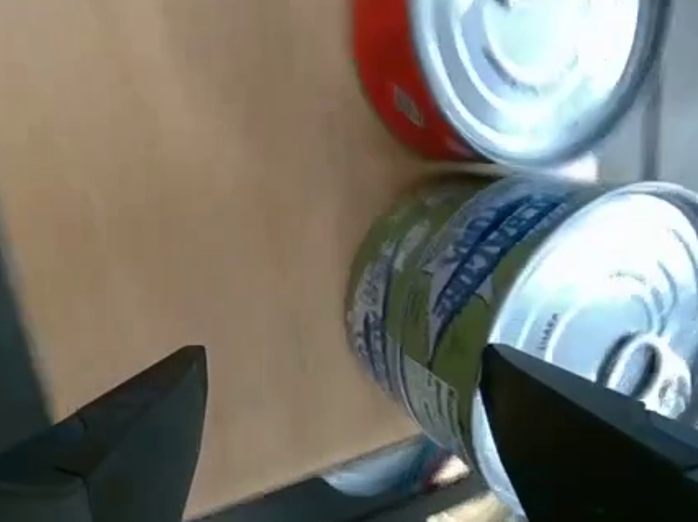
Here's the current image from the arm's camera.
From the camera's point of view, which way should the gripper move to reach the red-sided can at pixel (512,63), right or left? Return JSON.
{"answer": "right"}
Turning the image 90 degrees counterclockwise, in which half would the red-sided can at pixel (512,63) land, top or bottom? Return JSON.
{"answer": "top"}
